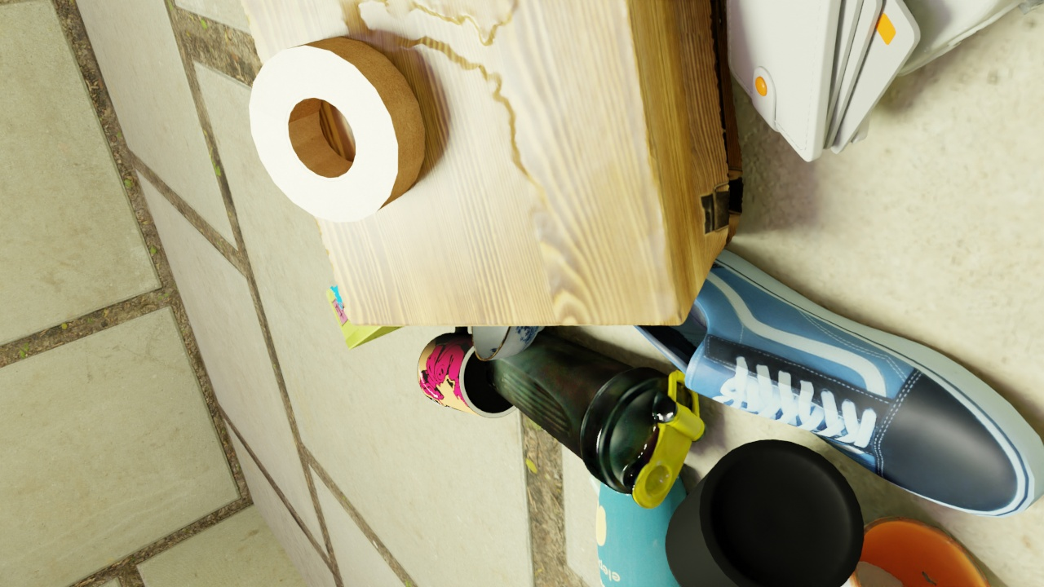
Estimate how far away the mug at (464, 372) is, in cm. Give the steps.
Edges: (444, 333), (494, 417)
True size across the view ≈ 10.2 cm
Size in pixels = √((494 − 444)² + (417 − 333)²) = 98 px
Focal length ≈ 750 px
Depth = focal length × true size ÷ size in pixels = 750 × 10.2 ÷ 98 = 78.1 cm
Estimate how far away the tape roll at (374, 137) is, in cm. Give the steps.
Edges: (336, 36), (336, 222)
True size across the view ≈ 10.0 cm
Size in pixels = 222 − 36 = 186 px
Depth = focal length × true size ÷ size in pixels = 750 × 10.0 ÷ 186 = 40.3 cm
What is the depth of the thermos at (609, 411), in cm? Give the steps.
Edges: (489, 362), (679, 474)
True size across the view ≈ 18.2 cm
Size in pixels = √((679 − 489)² + (474 − 362)²) = 221 px
Depth = focal length × true size ÷ size in pixels = 750 × 18.2 ÷ 221 = 61.8 cm
